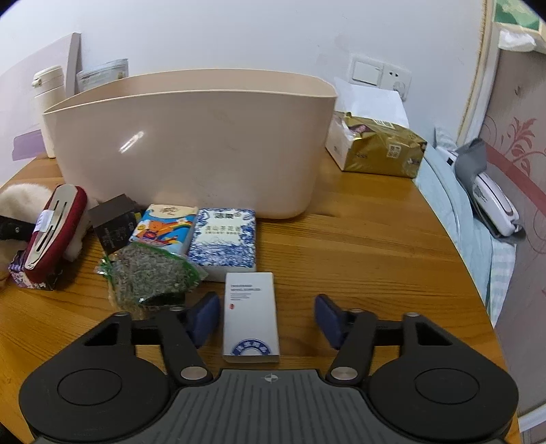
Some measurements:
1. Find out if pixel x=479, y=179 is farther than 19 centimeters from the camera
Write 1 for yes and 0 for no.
1
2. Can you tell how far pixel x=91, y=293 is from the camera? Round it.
Approximately 16 centimeters.
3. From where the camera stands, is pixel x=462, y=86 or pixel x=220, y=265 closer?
Pixel x=220, y=265.
